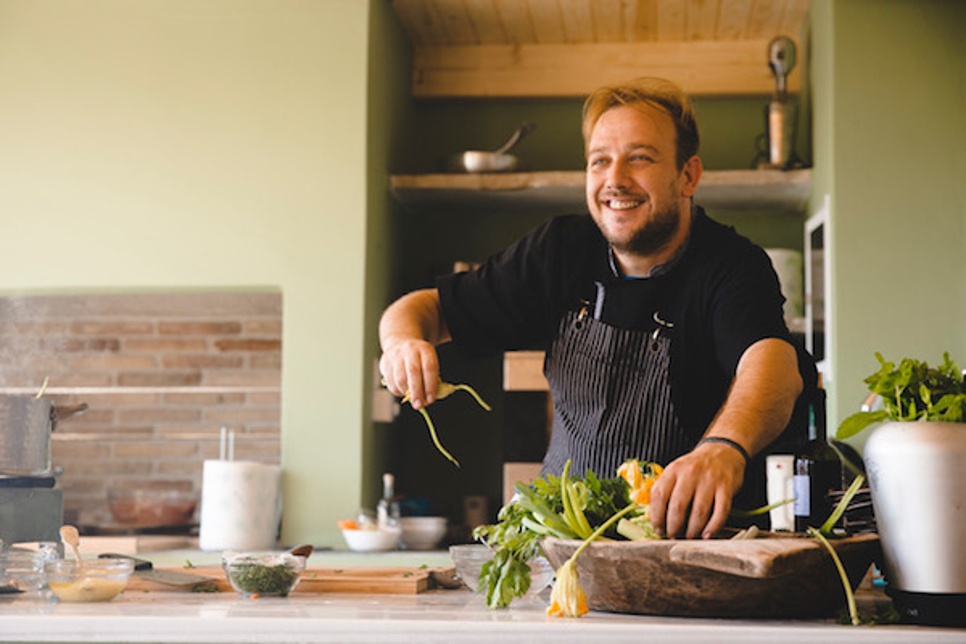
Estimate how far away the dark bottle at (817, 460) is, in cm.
166.6
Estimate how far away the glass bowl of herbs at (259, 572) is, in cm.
166.5
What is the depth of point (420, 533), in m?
3.652
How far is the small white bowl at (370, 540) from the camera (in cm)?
346.7
